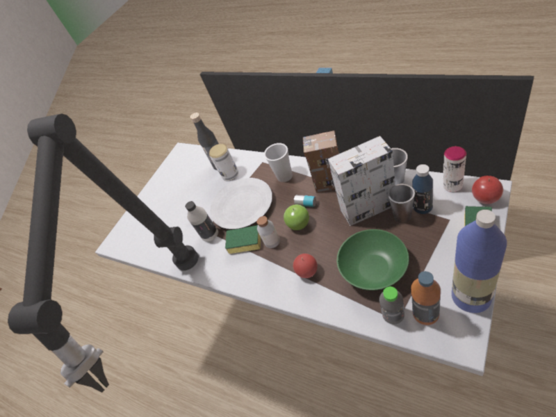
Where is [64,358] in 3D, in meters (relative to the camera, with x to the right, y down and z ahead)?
(-0.400, 0.283, 0.768)

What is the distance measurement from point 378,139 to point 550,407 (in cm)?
130.5

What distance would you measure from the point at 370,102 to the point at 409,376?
115.6 centimetres

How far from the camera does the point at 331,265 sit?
3.677 ft

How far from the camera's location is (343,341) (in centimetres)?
191.7

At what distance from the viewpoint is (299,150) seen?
1.872m

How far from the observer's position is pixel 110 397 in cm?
205.9

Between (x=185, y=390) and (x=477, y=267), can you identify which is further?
(x=185, y=390)

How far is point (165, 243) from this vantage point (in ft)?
3.776

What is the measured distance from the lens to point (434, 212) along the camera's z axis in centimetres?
113.9

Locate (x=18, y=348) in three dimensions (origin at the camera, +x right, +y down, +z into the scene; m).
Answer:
(-1.530, 0.825, 2.409)

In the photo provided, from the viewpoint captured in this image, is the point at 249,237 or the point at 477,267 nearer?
the point at 477,267

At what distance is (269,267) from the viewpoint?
3.842ft

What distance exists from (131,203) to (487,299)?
84.9 cm

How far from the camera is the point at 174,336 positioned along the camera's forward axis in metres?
2.177

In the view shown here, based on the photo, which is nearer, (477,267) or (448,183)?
(477,267)

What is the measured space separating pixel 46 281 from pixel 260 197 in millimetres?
729
